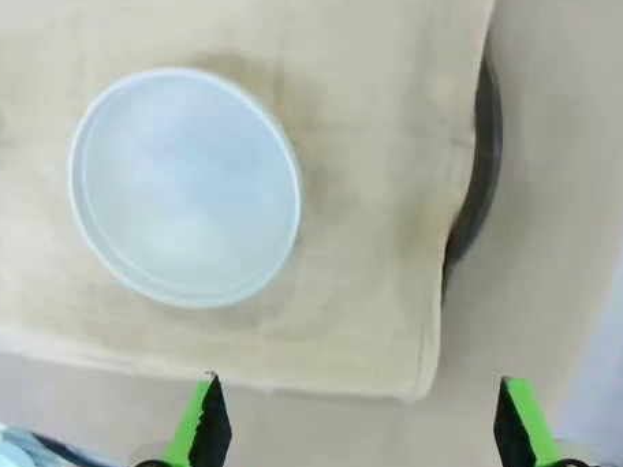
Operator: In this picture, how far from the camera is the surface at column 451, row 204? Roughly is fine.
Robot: Roughly 239 mm.
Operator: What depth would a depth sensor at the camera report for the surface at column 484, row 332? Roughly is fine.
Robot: Roughly 289 mm.
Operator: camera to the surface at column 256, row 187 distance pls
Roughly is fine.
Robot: Roughly 258 mm.
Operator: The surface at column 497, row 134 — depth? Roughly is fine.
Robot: Roughly 202 mm.
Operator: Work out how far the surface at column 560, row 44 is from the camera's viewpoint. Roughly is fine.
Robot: Roughly 212 mm.
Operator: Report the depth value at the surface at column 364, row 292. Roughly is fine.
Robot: Roughly 284 mm.
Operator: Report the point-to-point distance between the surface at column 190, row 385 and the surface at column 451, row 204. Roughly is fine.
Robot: Roughly 229 mm.
